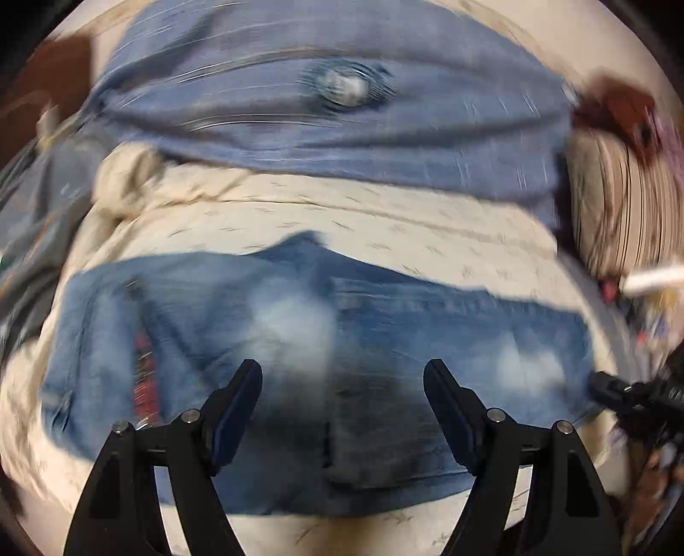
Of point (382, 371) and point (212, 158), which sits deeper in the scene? point (212, 158)
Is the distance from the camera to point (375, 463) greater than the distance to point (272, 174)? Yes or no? no
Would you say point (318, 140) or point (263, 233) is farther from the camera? point (318, 140)
